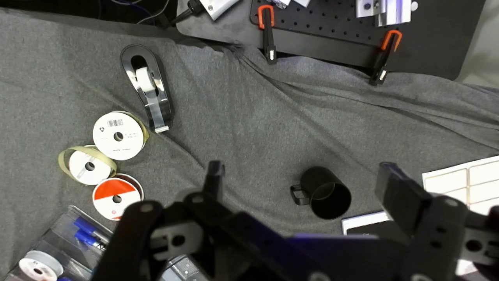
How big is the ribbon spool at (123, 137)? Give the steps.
Real size ≈ 10.2 cm
Edge pixels: (98, 119), (140, 150)
Size in pixels = √((140 − 98)² + (150 − 119)²) = 52 px
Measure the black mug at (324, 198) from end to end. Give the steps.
Real size ≈ 11.6 cm
Edge pixels: (301, 175), (341, 215)
Size in pixels = √((341 − 301)² + (215 − 175)²) = 57 px
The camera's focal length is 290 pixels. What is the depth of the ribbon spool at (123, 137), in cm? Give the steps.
Depth = focal length × real size ÷ size in pixels = 290 × 10.2 ÷ 52 = 56.9 cm
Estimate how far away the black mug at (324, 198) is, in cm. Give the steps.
Depth = focal length × real size ÷ size in pixels = 290 × 11.6 ÷ 57 = 59.0 cm
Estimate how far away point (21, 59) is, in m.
0.557
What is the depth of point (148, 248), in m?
0.092
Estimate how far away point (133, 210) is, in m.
0.106
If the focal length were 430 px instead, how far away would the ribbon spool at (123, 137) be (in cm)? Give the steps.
Depth = focal length × real size ÷ size in pixels = 430 × 10.2 ÷ 52 = 84.3 cm
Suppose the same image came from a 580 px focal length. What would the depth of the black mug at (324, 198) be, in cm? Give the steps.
Depth = focal length × real size ÷ size in pixels = 580 × 11.6 ÷ 57 = 118.0 cm
